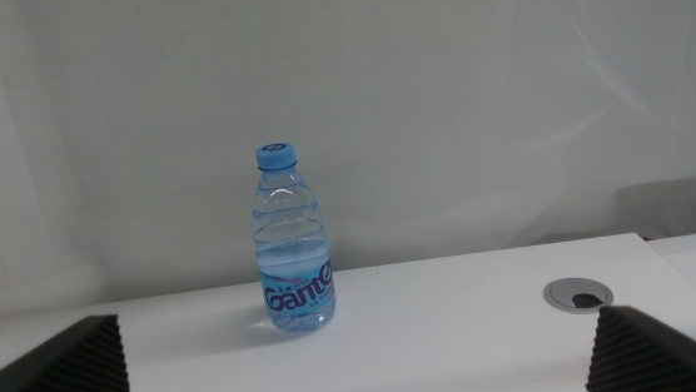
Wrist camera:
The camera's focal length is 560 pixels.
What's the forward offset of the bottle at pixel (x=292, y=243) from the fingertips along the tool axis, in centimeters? 34.0 centimeters
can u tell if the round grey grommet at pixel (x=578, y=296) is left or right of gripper right
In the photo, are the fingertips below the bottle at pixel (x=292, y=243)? yes
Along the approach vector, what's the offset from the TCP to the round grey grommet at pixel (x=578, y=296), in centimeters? 34.7 centimeters
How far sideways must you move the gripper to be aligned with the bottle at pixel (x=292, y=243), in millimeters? 47 millimeters left
